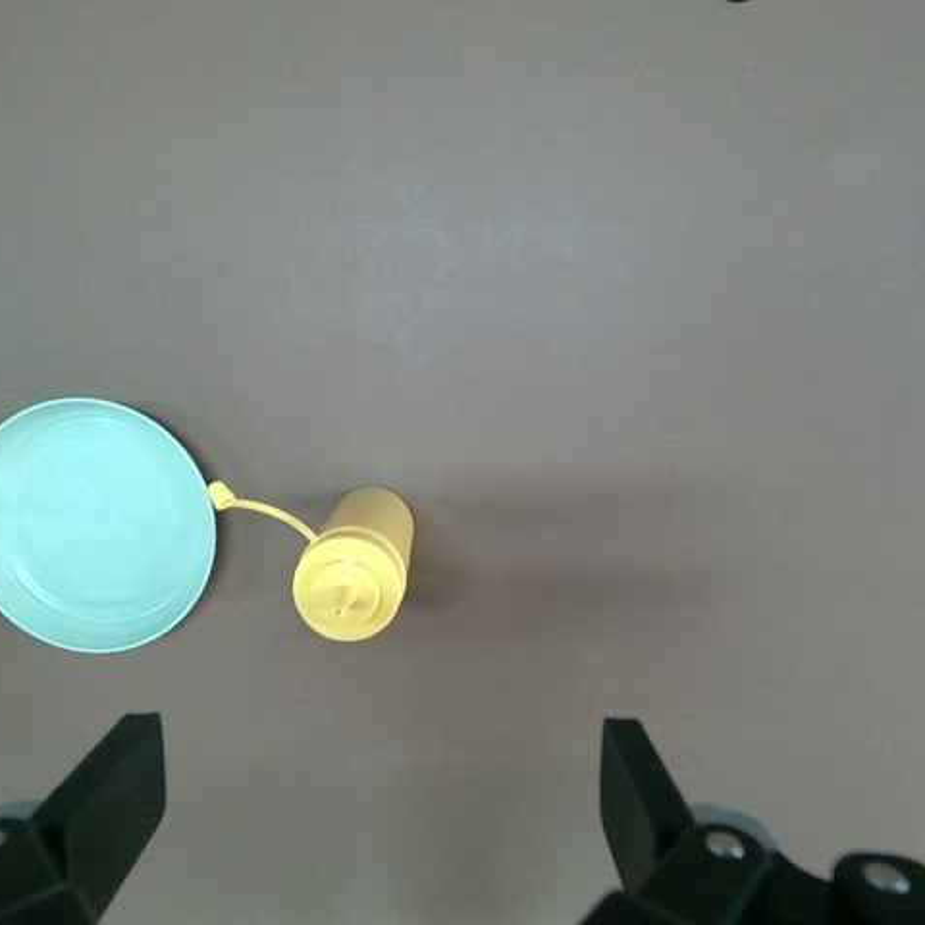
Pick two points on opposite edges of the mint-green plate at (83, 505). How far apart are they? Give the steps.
Real size: about 19.7 cm
Edge pixels: (87, 399), (87, 652)
Apparent size = 652 - 399 = 253 px
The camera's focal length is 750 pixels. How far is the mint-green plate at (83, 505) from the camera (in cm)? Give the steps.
Depth = focal length * real size / apparent size = 750 * 19.7 / 253 = 58.4 cm
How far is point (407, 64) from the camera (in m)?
0.53
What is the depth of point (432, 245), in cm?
54.6
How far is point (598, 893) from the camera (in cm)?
61.7
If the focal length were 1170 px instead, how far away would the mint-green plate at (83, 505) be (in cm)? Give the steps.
Depth = focal length * real size / apparent size = 1170 * 19.7 / 253 = 91.1 cm
